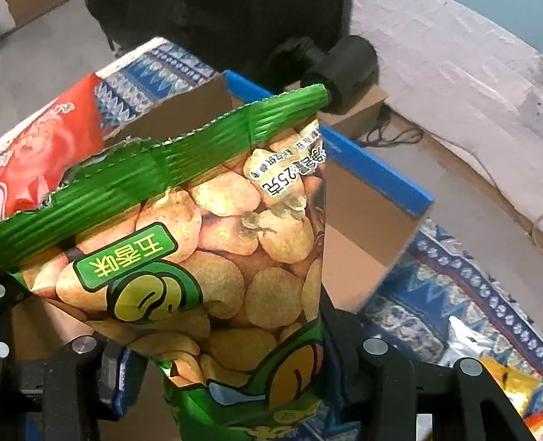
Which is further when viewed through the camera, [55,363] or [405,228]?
[405,228]

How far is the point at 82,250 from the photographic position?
2.24 inches

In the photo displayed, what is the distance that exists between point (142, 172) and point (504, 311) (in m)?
0.335

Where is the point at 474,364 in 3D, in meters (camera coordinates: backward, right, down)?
(-0.071, 0.054, 0.038)

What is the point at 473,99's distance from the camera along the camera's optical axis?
25.89 inches

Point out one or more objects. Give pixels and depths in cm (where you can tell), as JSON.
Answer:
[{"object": "cardboard box", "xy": [379, 238], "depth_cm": 27.0}, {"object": "yellow packet", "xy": [506, 382]}, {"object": "green snack bag", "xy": [187, 244], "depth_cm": 6.3}, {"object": "blue patterned tablecloth", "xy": [462, 281], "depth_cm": 27.5}, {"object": "red snack bag", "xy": [46, 156], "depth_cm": 11.5}]

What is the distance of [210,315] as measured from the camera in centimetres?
6.6

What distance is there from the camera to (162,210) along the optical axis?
6.3 cm

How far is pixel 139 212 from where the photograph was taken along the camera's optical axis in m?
0.062

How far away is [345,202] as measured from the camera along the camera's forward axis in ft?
0.922

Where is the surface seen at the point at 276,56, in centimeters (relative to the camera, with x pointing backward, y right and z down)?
(-72.3, 1.9, -38.1)

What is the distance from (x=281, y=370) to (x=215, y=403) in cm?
1.8

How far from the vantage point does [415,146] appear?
865mm

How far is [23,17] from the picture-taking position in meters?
1.508

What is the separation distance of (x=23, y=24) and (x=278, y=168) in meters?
2.552

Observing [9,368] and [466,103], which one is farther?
[466,103]

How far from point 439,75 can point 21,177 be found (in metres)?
0.844

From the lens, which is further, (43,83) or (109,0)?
(43,83)
